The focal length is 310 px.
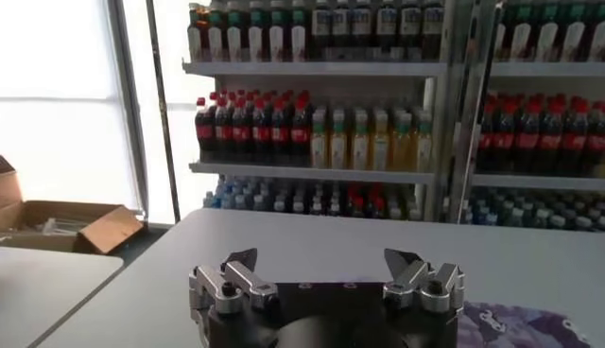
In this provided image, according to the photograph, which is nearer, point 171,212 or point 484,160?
point 484,160

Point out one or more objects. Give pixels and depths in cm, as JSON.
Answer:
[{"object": "shirt", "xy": [515, 326], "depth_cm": 34.7}]

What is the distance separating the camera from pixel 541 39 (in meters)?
0.946

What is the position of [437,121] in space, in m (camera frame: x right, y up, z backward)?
(0.446, 0.187, -1.046)

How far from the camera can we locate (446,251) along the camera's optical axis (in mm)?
499

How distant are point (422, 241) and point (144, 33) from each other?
72.60 inches

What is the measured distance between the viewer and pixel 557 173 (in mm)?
1035

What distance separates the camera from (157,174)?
199.5cm

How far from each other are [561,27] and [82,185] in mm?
2644

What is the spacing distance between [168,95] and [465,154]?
5.134ft

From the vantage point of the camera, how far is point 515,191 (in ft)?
4.103

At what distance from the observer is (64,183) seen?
2.120 metres

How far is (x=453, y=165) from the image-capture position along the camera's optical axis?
3.143 ft

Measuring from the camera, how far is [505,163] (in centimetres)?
105.2

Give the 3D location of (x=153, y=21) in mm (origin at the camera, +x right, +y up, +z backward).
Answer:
(-465, 476, -942)

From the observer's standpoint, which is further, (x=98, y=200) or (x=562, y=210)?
(x=98, y=200)

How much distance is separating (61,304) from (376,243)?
44.6 centimetres

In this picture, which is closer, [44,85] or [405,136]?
[405,136]
